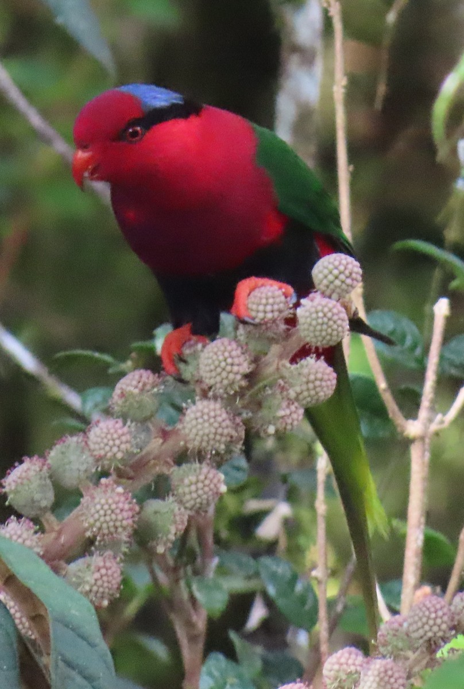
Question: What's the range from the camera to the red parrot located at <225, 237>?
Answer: Looks like 70.8 cm.

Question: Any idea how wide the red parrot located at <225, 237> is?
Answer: About 9.2 cm across.

